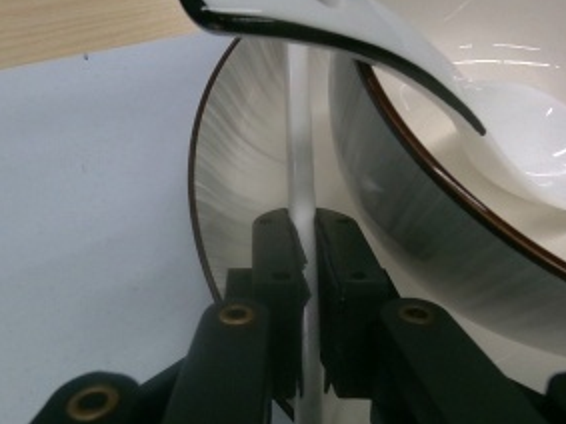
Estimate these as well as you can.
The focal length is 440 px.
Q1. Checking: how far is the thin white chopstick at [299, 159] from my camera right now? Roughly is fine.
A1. ~103 mm.

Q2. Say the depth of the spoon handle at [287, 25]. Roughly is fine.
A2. ~62 mm.

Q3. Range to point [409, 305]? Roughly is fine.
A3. ~73 mm.

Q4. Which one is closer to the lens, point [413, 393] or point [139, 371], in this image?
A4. Point [413, 393].

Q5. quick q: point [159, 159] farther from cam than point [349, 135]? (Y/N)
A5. Y.

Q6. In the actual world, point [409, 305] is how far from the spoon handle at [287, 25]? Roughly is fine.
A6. ~48 mm.

